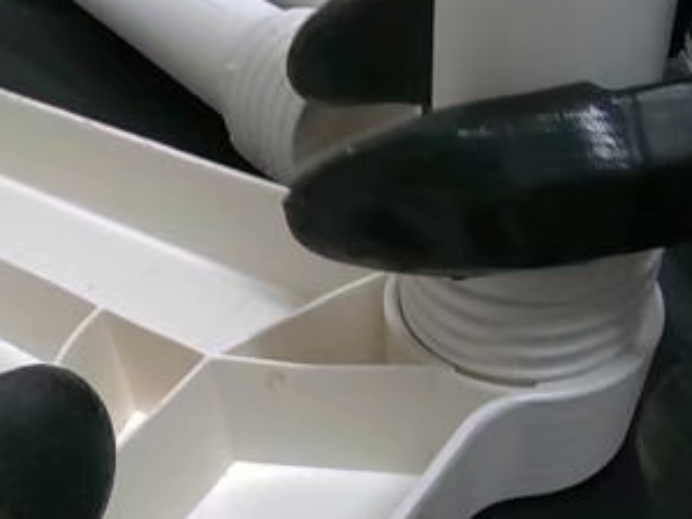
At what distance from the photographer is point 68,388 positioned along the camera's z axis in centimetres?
9.0

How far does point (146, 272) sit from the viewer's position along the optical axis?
24.0cm

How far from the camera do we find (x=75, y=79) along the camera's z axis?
12.47 inches

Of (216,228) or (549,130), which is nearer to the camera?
(549,130)

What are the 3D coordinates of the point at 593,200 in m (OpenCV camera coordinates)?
(0.034, -0.008, 0.134)

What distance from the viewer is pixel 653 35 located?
5.71 inches

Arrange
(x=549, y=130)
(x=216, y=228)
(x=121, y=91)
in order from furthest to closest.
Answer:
(x=121, y=91) → (x=216, y=228) → (x=549, y=130)

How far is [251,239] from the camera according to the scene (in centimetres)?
22.9

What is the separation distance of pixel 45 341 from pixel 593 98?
136mm

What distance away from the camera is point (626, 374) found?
0.18m

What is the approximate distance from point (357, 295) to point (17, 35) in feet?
0.69

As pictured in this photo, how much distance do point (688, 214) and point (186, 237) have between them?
138 mm

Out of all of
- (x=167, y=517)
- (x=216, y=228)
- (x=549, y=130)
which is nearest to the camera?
(x=549, y=130)

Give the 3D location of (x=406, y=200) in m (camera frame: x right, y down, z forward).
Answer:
(0.009, -0.009, 0.144)

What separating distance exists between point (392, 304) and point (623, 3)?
7.5 cm

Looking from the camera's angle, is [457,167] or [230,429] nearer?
[457,167]

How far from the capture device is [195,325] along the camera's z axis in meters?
0.22

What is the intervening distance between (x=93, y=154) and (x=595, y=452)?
5.82 inches

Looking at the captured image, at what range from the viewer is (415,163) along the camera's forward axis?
141 mm

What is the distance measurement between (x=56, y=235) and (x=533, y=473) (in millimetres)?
144

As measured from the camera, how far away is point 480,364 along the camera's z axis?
0.581ft

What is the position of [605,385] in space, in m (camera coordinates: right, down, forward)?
(0.048, 0.023, 0.175)

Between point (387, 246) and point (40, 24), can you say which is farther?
point (40, 24)
